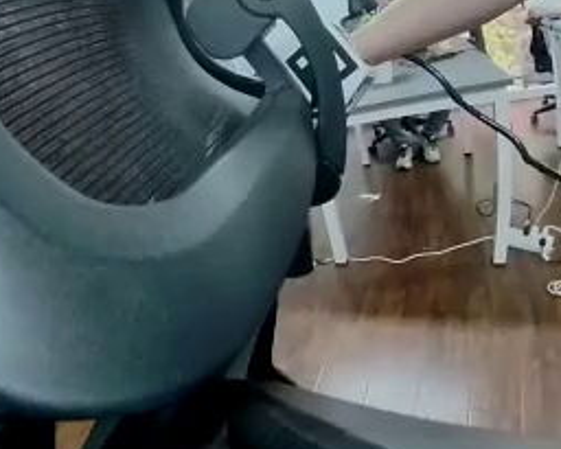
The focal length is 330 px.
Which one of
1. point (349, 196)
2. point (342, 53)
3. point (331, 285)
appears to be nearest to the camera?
point (342, 53)

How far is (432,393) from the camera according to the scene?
3.432 feet

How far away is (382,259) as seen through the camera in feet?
5.421

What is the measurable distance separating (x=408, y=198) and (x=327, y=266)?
706 mm

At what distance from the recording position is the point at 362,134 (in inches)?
95.75

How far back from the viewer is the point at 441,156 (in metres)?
2.357

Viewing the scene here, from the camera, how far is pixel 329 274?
5.422ft

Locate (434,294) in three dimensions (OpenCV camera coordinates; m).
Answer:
(0.633, 0.272, 1.390)

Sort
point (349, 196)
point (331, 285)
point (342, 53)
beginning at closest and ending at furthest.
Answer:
point (342, 53)
point (331, 285)
point (349, 196)

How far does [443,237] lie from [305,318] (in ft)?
2.565

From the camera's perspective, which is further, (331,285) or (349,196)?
(349,196)

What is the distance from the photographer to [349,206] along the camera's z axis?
2.130m

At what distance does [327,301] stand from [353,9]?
2.174 meters

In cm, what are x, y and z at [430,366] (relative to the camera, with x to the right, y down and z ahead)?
(53.1, 46.4, 112.7)

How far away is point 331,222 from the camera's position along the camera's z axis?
62.27 inches

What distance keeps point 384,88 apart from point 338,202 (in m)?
0.980

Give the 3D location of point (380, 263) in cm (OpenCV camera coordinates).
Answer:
(46.7, 17.9, 162.7)

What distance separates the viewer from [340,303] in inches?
58.28

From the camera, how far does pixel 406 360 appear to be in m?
1.171

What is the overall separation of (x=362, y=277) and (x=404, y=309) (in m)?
0.270

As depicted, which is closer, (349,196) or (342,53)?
(342,53)

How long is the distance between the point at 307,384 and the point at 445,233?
3.309 ft
